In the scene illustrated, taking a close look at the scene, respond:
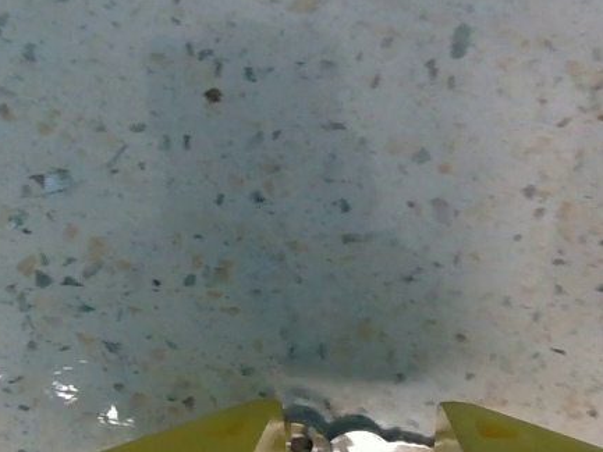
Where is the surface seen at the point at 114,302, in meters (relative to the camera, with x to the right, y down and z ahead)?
(-0.031, 0.013, 0.092)

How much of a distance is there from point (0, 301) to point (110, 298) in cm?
1.7

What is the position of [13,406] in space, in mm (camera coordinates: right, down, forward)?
(-48, 30, 95)

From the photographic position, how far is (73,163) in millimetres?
87

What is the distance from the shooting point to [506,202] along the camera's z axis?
0.311ft

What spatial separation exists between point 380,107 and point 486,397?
0.197ft

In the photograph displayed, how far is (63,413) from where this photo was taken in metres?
0.096

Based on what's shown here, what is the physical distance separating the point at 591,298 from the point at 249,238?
6.7 cm

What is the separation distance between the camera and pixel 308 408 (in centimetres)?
10.0

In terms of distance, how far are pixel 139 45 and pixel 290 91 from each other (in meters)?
0.023

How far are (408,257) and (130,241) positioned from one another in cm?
4.7

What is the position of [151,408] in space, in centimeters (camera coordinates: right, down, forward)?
(-2.6, 3.2, 9.7)

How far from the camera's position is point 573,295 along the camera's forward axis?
0.330ft

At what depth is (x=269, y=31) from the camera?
8.5cm

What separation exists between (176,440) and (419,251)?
0.163 ft

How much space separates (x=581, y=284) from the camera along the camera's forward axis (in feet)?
0.329

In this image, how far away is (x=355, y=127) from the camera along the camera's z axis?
3.52 inches

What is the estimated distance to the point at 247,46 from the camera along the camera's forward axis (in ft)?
0.279
